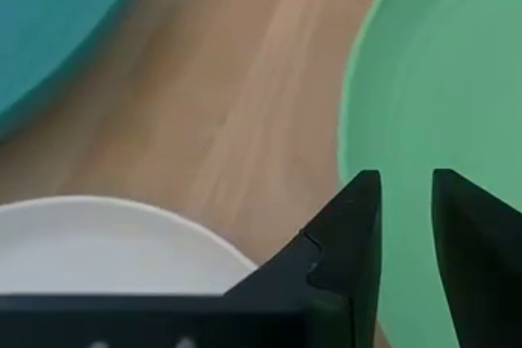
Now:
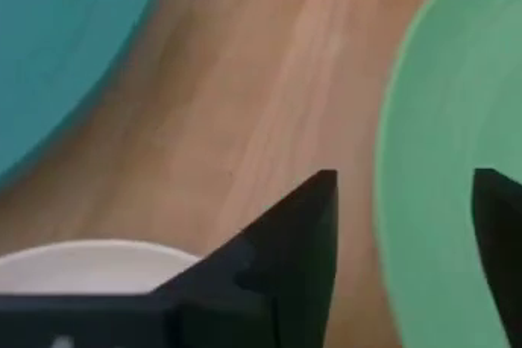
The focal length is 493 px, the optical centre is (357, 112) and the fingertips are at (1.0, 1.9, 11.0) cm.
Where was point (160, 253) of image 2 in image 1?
[137, 205]
